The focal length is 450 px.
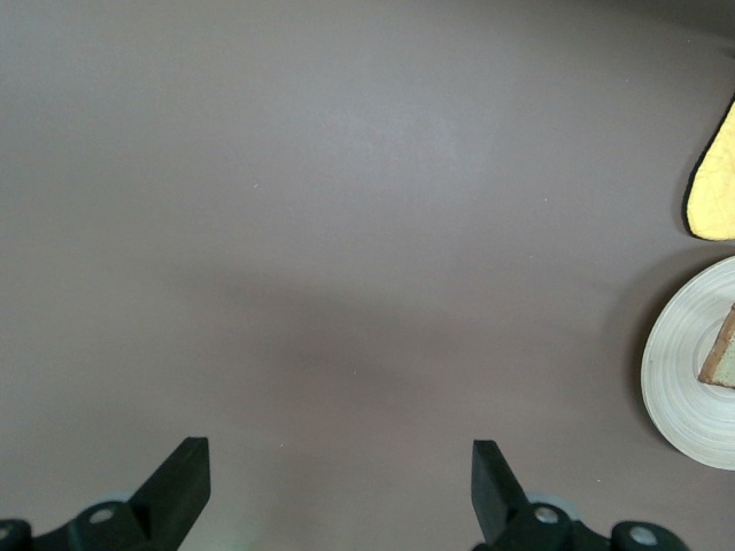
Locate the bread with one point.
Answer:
(720,357)

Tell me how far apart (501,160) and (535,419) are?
0.360 m

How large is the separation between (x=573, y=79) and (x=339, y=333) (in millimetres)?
438

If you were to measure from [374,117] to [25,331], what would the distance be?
0.550m

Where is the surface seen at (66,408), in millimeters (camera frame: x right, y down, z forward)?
(-429, 179, 620)

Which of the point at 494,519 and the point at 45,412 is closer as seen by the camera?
the point at 494,519

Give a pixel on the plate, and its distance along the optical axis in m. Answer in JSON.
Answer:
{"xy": [683, 379], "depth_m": 0.596}

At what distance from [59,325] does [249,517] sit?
0.381 metres

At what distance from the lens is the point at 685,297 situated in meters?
0.587

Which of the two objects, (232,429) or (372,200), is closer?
(372,200)

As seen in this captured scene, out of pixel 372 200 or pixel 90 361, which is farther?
pixel 90 361

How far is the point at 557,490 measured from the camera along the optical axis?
643mm

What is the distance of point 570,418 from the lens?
0.624m

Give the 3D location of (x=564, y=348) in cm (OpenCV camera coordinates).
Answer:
(26.5, 9.3, 60.7)

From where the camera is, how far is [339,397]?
0.617m

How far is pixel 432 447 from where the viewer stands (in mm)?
631

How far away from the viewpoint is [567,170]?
566 millimetres

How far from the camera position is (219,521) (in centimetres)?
65.1

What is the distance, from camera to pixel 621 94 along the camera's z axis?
0.550 metres
